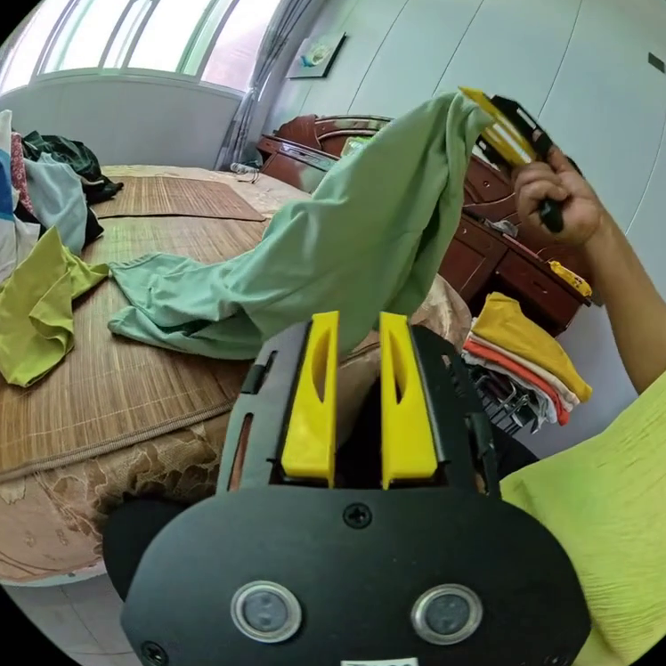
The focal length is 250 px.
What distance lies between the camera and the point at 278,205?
1.421m

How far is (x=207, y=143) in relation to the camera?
2258mm

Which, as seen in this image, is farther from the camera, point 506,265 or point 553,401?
point 506,265

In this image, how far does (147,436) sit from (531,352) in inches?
41.02

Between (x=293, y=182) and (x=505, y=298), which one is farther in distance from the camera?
(x=293, y=182)

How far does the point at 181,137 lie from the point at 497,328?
3.439 metres

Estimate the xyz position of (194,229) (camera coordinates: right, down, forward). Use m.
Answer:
(-0.521, -0.372, 0.805)

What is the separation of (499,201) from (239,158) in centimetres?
294.5

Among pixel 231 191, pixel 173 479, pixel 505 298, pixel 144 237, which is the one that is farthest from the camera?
pixel 231 191

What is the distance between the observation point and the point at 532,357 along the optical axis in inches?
27.45

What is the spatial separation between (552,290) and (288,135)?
8.656ft

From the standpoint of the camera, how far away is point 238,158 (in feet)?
8.344

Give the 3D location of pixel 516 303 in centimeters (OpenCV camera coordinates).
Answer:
(81.4, -12.6, 91.6)

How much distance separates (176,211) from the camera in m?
0.869

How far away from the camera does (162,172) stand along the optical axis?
1.310 meters

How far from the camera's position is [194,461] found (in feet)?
0.965

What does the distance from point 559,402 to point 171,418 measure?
1127 millimetres

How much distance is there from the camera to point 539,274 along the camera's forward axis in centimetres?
86.8

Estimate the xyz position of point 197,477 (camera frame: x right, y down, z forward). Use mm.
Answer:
(-195, 203, 294)

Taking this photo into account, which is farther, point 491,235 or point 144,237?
point 491,235

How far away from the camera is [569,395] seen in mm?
629

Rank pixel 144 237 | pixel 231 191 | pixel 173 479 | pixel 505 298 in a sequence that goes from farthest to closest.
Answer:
1. pixel 231 191
2. pixel 505 298
3. pixel 144 237
4. pixel 173 479

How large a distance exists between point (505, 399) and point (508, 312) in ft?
1.152
